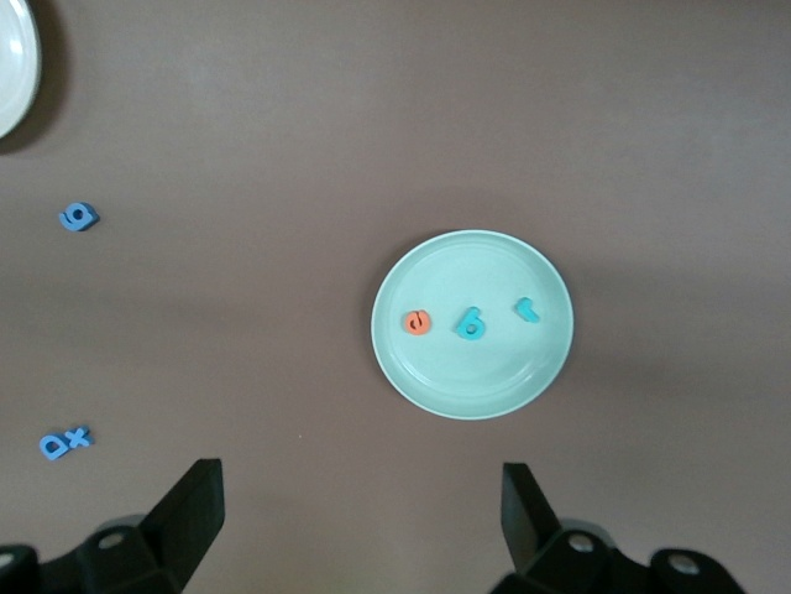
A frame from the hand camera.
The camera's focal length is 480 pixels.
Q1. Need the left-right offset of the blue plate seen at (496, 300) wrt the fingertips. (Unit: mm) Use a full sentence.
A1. Lining my fingers up with the blue plate seen at (496, 300) takes a sideways move of 113 millimeters to the right.

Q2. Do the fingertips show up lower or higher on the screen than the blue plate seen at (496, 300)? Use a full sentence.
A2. In the frame, the fingertips appear lower than the blue plate seen at (496, 300).

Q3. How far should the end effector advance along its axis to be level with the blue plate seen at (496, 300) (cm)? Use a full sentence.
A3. Looking down the gripper's axis, the fingertips are behind the blue plate seen at (496, 300) by 32.6 centimeters.

